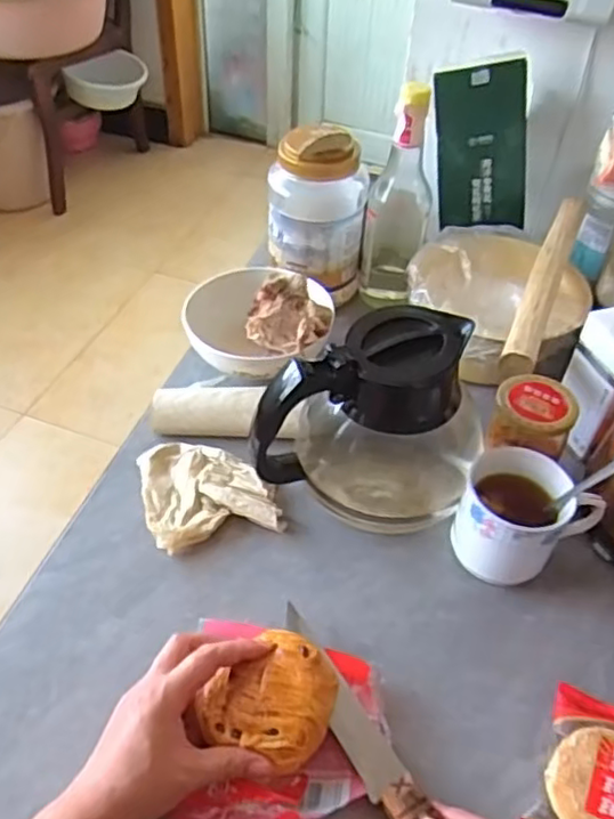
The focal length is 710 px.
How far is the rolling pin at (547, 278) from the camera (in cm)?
69.3
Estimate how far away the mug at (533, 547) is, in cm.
56.4
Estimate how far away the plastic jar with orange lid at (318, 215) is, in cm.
77.0
